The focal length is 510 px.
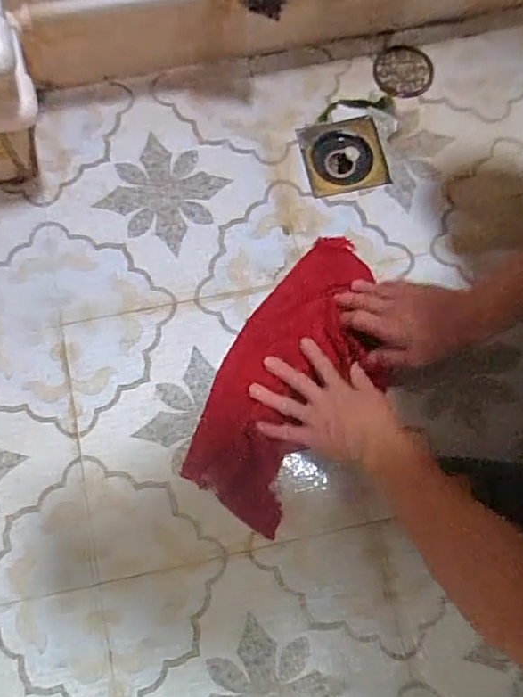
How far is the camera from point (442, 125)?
2.339 ft

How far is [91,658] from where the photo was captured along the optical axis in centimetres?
47.7

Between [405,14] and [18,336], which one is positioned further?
[405,14]

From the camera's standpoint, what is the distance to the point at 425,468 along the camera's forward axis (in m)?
0.555

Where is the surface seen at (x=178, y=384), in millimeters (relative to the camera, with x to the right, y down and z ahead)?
(-100, 47, 585)

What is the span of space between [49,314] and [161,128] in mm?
285

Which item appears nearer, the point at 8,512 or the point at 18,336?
the point at 8,512

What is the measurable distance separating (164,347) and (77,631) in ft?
1.058

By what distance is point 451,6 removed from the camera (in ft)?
2.461

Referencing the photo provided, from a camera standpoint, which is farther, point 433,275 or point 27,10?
point 433,275

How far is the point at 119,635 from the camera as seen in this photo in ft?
1.598

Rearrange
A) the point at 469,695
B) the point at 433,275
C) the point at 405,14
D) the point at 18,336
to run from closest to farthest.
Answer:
the point at 469,695 < the point at 18,336 < the point at 433,275 < the point at 405,14

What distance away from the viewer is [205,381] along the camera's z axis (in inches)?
23.18

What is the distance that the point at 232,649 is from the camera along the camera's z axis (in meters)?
0.494

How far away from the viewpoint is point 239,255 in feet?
2.121

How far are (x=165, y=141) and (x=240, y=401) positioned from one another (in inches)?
14.02

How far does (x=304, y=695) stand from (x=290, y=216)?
54.6cm

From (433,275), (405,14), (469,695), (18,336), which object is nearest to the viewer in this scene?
(469,695)

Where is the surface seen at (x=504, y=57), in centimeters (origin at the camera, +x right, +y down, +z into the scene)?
(31.4, -37.5, 75.2)

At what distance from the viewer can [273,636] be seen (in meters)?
0.503

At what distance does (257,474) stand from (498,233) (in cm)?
40.9

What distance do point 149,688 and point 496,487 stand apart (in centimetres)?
41.2

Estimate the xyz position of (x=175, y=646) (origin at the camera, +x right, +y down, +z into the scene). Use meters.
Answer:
(-0.091, 0.310, 0.488)
